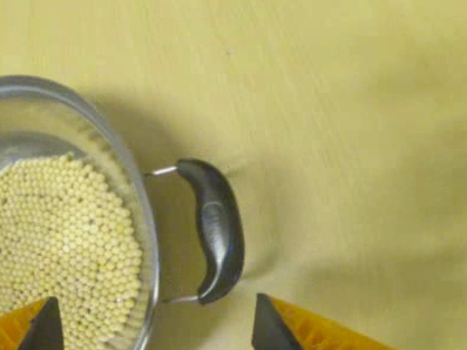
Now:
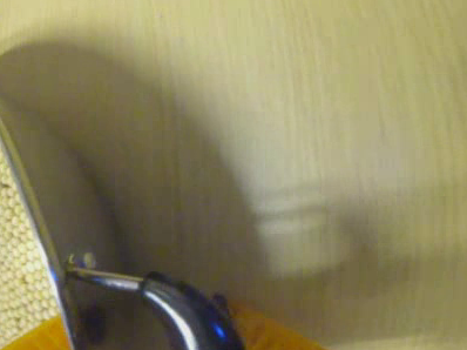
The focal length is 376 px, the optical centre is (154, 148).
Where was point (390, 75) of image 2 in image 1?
[292, 92]
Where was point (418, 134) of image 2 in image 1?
[314, 118]
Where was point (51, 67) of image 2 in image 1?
hidden
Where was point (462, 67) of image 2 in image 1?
[332, 80]
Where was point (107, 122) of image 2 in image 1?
[129, 144]
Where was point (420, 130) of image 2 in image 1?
[315, 116]
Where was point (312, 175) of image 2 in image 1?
[260, 150]
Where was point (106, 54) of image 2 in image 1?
[123, 104]
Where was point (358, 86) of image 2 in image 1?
[275, 100]
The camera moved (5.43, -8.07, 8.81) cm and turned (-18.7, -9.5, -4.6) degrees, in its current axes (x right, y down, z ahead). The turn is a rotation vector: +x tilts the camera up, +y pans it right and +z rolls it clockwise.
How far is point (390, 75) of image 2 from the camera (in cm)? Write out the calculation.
In image 1: (292, 92)
Lens distortion: too large to triangulate
Estimated depth ≈ 12.1 cm
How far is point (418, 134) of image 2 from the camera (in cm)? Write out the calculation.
In image 1: (314, 118)
Lens distortion: too large to triangulate
Estimated depth ≈ 11.5 cm
